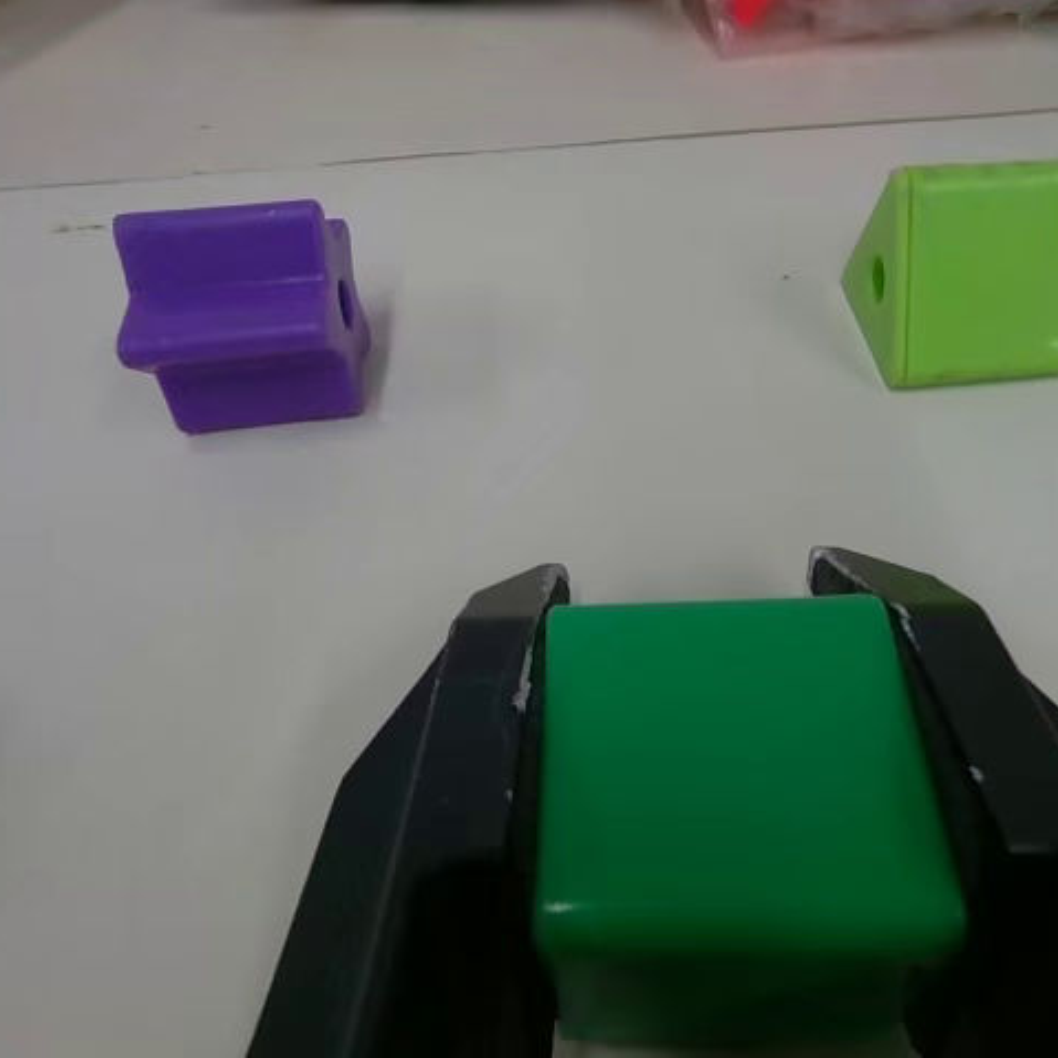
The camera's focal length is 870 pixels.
> I'm curious how wide the purple block seen at column 246, row 323 is.
[1] 3.7 cm [2] 7.6 cm
1
> depth check: the purple block seen at column 246, row 323 vs the green block seen at column 747, row 875, which is farther
[1] the green block [2] the purple block
2
